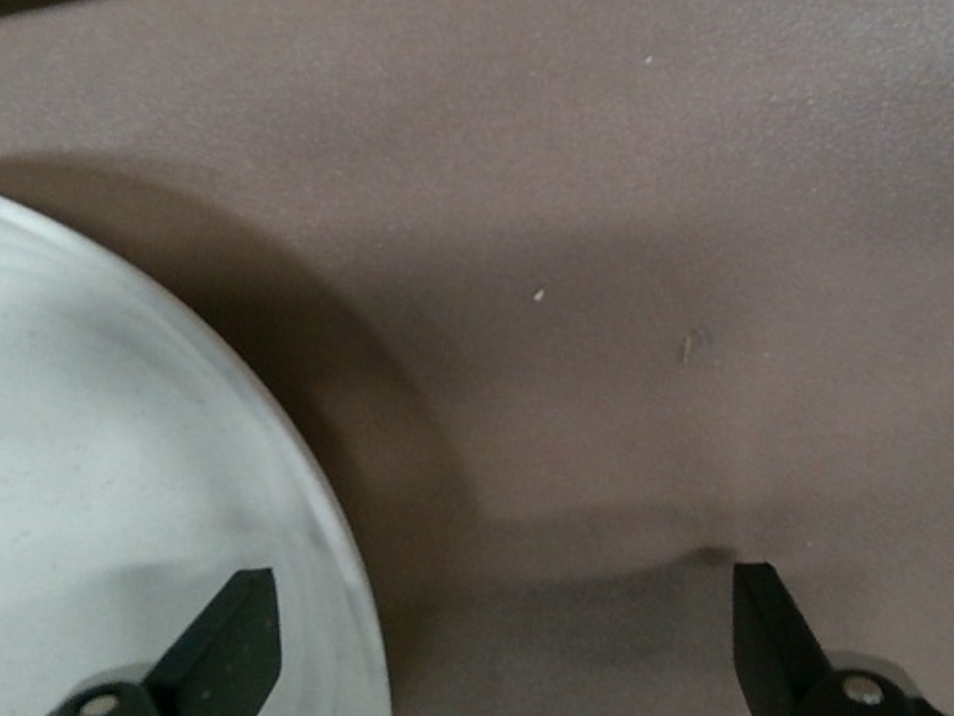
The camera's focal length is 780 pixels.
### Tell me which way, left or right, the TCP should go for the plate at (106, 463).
left

